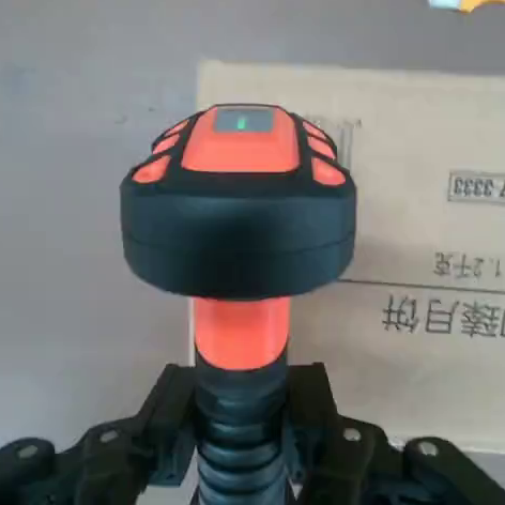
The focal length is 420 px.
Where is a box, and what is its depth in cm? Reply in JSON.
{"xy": [418, 260], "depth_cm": 20.9}
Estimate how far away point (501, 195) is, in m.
0.202
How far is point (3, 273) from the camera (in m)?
0.475
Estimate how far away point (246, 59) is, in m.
0.424
